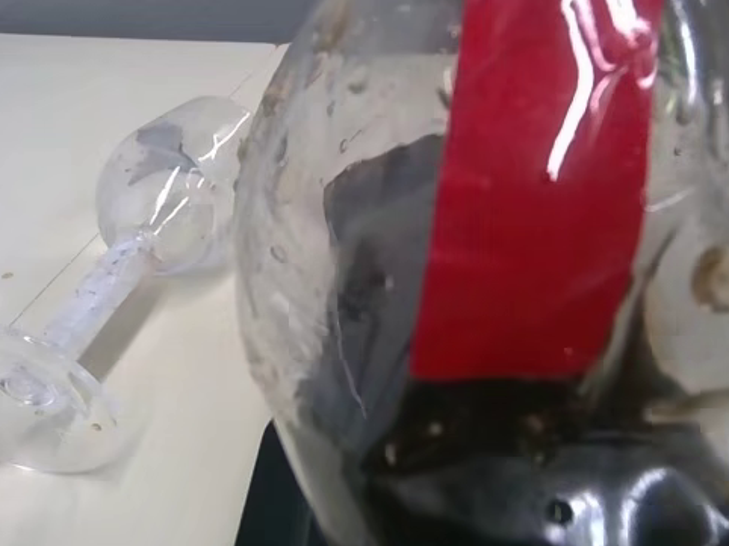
Q1. Find how much deeper the surface at x=220, y=183 is than the surface at x=472, y=273 in this image.
A1. 20.1 centimeters.

Q2. what's the real distance the surface at x=130, y=273 to the bottle near x=531, y=256
A2. 19.7 centimeters.

Q3. please estimate depth for the bottle near x=531, y=256
A3. 6.8 centimeters.

Q4. In this image, is the surface at x=513, y=369 over 20 centimeters away from the camera? (Y/N)
A4. N.

Q5. What's the depth of the surface at x=421, y=424 in this frame?
A5. 6.6 centimeters.

Q6. Quick one: depth of the surface at x=73, y=277?
A6. 28.9 centimeters.

